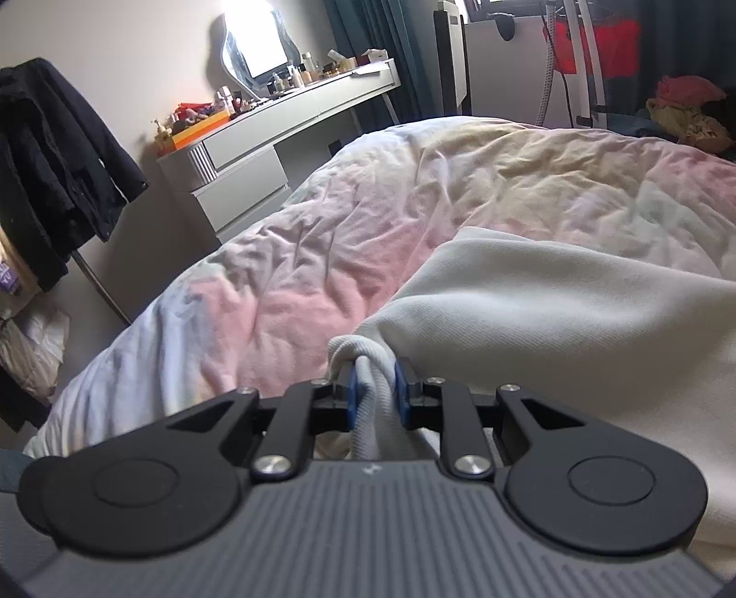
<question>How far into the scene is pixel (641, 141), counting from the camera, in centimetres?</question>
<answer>33.5cm</answer>
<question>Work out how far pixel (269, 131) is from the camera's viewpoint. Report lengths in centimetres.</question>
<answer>113.4cm</answer>
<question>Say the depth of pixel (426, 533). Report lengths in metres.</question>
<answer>0.041m</answer>
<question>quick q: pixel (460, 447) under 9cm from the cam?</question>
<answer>yep</answer>
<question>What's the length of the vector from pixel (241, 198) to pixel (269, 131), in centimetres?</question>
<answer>27.7cm</answer>
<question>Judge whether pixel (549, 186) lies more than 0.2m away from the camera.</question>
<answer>yep</answer>
